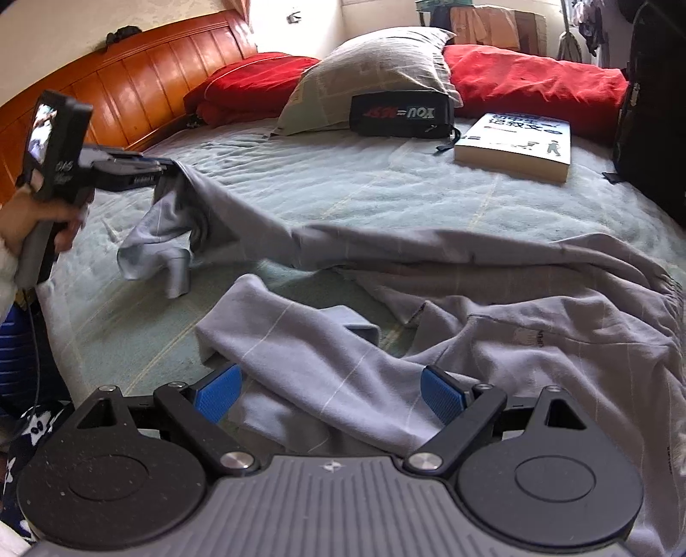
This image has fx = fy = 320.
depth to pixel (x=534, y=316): 0.196 m
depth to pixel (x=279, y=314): 0.191 m
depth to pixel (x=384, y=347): 0.227 m
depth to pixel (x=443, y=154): 0.463 m
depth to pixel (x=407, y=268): 0.261 m
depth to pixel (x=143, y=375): 0.247 m
